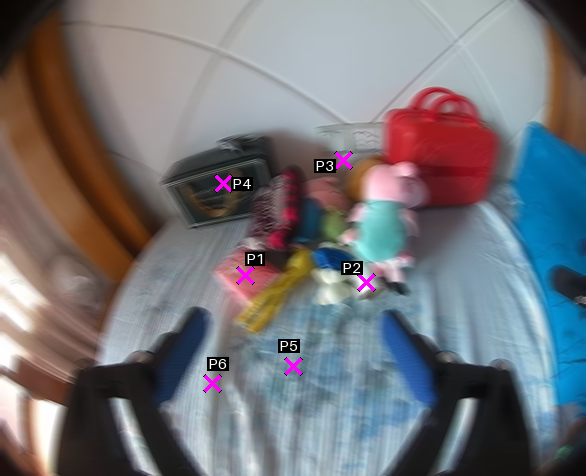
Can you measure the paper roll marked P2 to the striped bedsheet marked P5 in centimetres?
Around 18.7 cm.
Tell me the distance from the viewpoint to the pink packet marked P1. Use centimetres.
Around 40.8 cm.
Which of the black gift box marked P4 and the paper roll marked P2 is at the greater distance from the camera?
The black gift box.
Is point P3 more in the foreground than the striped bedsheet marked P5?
Nope.
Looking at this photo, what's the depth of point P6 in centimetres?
Around 32.7 cm.
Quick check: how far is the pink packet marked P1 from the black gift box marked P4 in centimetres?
Around 23.2 cm.
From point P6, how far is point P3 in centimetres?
Around 59.0 cm.
